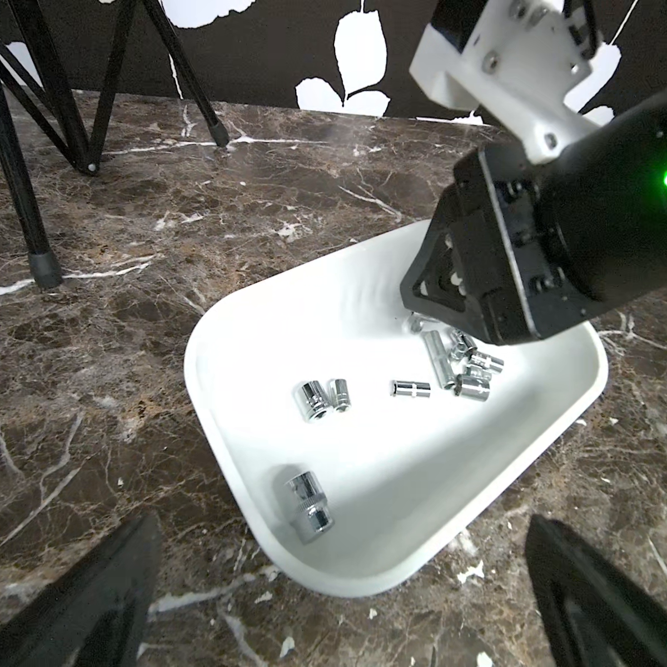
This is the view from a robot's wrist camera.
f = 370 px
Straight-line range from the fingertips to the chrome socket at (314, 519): 11.4 centimetres.
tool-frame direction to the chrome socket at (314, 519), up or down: Down.
